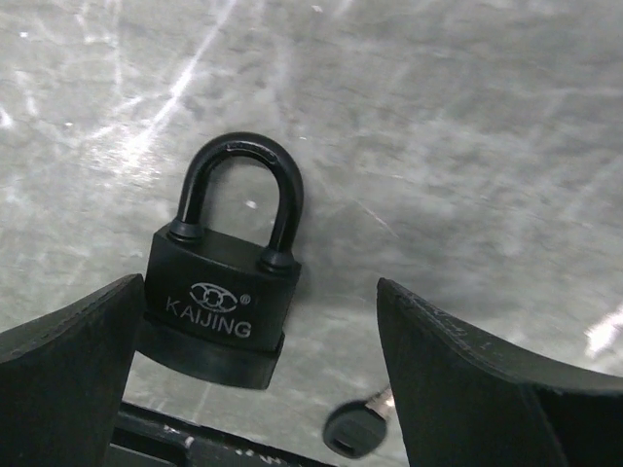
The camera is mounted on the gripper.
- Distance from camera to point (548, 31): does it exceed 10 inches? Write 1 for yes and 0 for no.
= 0
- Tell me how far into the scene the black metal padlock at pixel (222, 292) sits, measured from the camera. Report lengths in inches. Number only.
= 5.4
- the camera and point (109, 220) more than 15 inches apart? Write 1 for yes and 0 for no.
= 0
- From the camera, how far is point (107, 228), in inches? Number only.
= 6.3
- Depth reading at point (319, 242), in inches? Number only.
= 6.3
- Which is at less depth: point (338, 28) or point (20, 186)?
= point (338, 28)
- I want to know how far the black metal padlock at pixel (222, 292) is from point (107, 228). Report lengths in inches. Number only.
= 2.4
